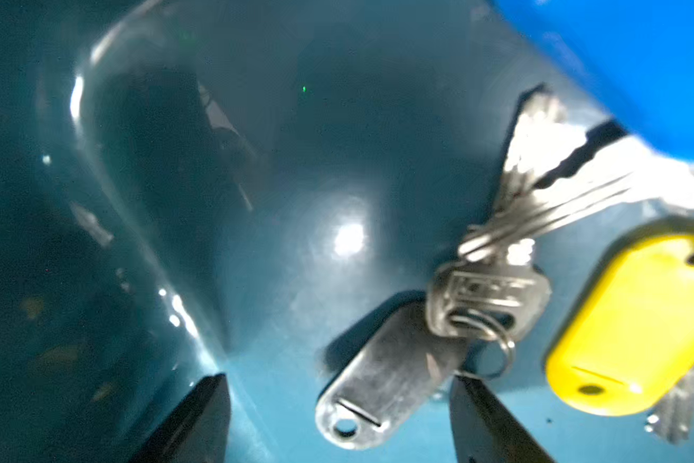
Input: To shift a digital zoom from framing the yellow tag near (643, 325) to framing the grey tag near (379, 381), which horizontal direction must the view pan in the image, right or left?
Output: left
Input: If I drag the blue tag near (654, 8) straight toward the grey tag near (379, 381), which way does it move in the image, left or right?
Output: left
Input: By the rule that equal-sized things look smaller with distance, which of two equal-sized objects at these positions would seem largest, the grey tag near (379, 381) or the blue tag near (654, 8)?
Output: the blue tag
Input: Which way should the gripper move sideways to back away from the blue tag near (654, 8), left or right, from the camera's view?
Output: left
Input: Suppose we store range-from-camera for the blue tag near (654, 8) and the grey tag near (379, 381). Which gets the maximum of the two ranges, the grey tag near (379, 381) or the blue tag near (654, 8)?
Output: the grey tag
